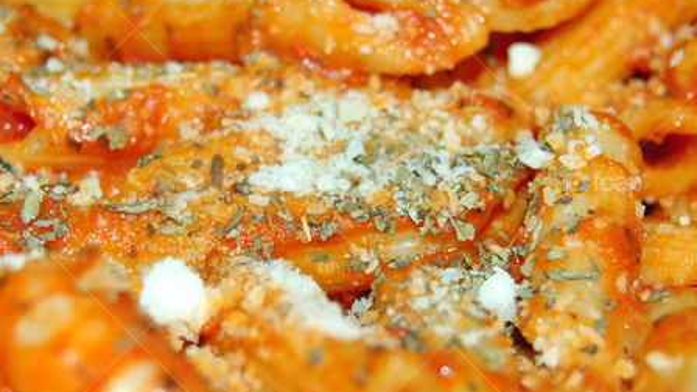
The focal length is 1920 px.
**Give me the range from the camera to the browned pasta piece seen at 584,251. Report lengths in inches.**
9.1 in

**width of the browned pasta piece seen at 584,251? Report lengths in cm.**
1.4 cm

